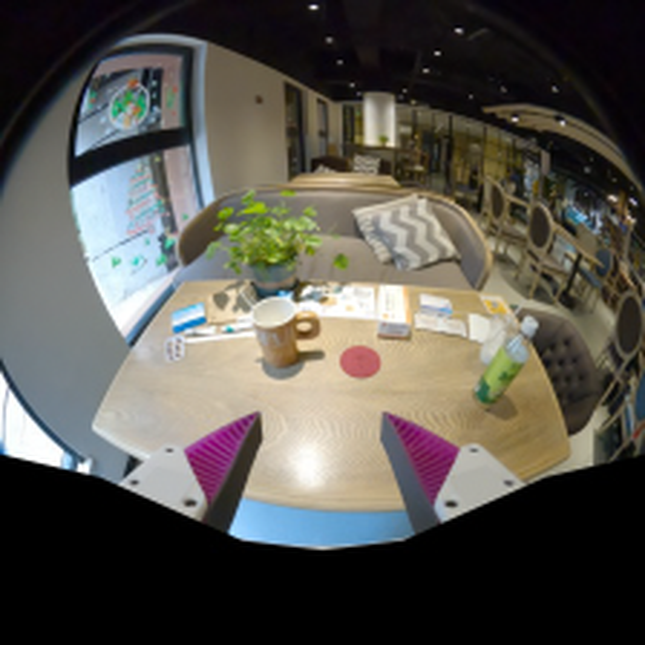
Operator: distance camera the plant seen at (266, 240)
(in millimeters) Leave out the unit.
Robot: 594
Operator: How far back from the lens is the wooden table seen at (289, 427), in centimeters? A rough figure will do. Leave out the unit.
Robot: 42
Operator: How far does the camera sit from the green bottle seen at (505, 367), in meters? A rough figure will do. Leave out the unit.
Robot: 0.35
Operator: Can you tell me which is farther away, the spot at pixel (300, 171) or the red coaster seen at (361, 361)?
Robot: spot at pixel (300, 171)
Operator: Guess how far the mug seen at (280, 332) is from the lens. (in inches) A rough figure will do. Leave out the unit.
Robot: 18
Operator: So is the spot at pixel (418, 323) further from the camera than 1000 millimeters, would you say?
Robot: nope
